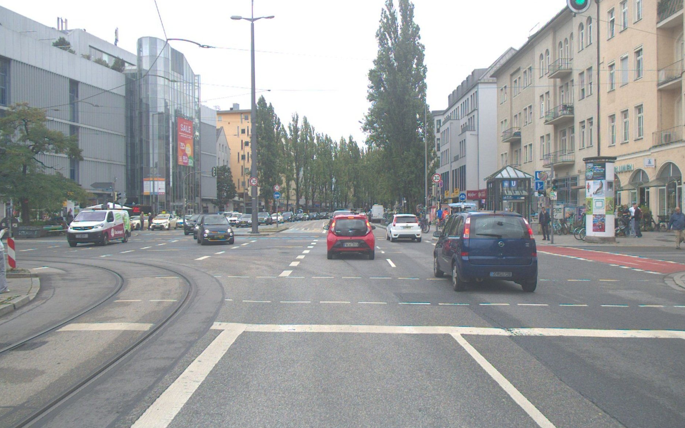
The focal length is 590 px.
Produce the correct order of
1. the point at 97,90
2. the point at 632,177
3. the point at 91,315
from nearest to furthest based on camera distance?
the point at 91,315, the point at 632,177, the point at 97,90

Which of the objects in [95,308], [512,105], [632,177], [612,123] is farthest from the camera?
[512,105]

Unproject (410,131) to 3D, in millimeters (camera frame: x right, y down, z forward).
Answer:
(8979, -10389, 78011)

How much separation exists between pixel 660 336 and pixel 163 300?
7852mm

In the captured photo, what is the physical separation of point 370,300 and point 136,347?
4689 millimetres

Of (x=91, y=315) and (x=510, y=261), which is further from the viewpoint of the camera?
(x=510, y=261)

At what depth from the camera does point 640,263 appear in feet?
61.0

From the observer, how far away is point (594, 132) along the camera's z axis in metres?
47.2

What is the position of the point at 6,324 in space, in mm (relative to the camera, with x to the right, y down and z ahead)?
(-4656, 1461, 8259)

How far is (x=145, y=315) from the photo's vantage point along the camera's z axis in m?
8.95

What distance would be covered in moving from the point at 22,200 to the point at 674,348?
154ft

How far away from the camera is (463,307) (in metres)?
10.0

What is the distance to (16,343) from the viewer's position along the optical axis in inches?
277

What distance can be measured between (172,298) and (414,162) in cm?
6983

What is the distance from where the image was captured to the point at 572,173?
51.8m

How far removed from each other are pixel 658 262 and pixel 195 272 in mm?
14541

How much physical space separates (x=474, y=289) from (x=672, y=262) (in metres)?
10.1

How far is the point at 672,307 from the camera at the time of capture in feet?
33.5

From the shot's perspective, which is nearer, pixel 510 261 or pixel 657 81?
pixel 510 261

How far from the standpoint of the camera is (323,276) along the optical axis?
14436 millimetres

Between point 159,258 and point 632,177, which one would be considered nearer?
point 159,258

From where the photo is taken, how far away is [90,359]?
6.16 meters

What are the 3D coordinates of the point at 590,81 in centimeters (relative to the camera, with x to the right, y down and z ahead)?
(2033, -1038, 4834)
